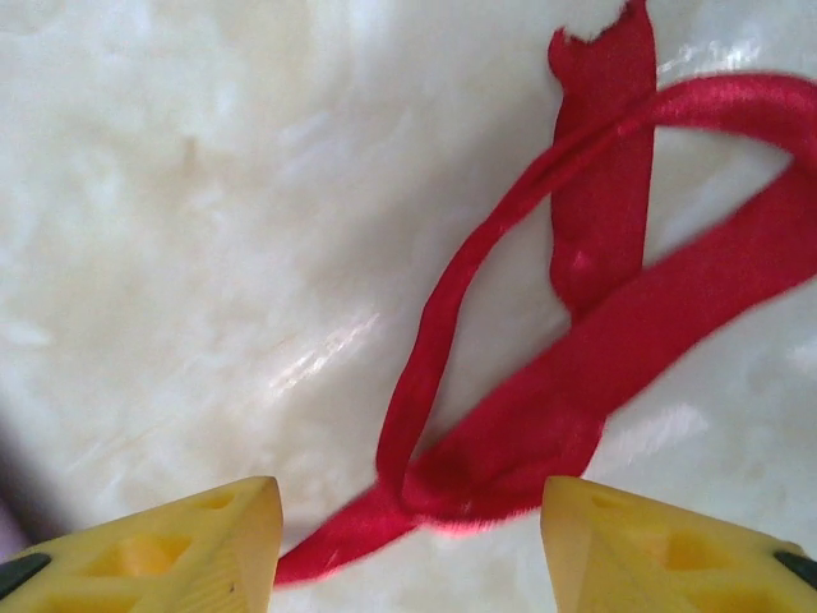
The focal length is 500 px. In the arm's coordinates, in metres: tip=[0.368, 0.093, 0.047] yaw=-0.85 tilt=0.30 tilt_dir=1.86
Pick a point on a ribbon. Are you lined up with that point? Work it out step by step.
Ribbon: pixel (562, 396)
Spot straight below the gripper: (452, 404)
Gap right in the image ≈ 0.027 m
Gap up in the image ≈ 0.006 m
Image right, in the arm's axes = (cos(yaw), sin(yaw)) = (cos(-0.85), sin(-0.85)) = (0.660, -0.751)
Image up, in the arm's axes = (-sin(yaw), cos(yaw)) = (0.751, 0.660)
Move = gap right · image right + gap up · image up = 0.027 · (0.660, -0.751) + 0.006 · (0.751, 0.660) = (0.022, -0.016) m
New position = tip + move = (0.368, 0.093) + (0.022, -0.016) = (0.390, 0.077) m
Length of the move = √(0.022² + (-0.016)²) = 0.027 m
Lined up (within 0.02 m)? 0.027 ≥ 0.02, so no
